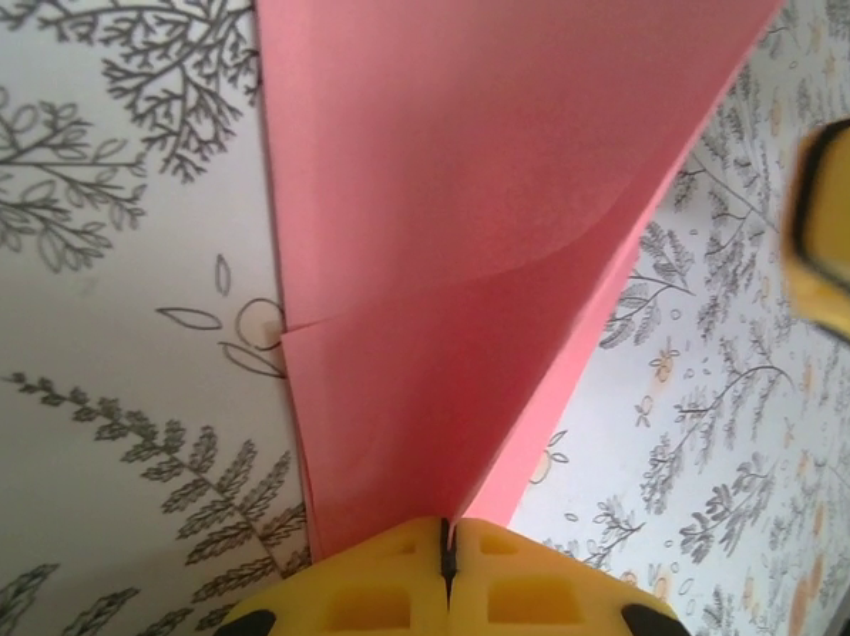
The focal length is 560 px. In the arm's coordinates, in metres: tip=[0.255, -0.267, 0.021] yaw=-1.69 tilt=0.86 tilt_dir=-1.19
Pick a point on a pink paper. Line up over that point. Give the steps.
Pink paper: pixel (476, 152)
Spot straight below the gripper: (416, 531)
Error right in the image ≈ 0.006 m
Error up in the image ≈ 0.065 m
Image right, in the arm's axes = (cos(yaw), sin(yaw)) = (cos(-1.69), sin(-1.69)) = (-0.119, -0.993)
Image up, in the arm's axes = (-sin(yaw), cos(yaw)) = (0.993, -0.119)
Move = error right · image right + error up · image up = 0.006 · (-0.119, -0.993) + 0.065 · (0.993, -0.119) = (0.064, -0.014) m
Goal = tip + move = (0.255, -0.267) + (0.064, -0.014) = (0.319, -0.281) m
Distance to move = √(0.064² + (-0.014)²) = 0.066 m
Lined up before moving (within 0.02 m)? 0.066 ≥ 0.02, so no
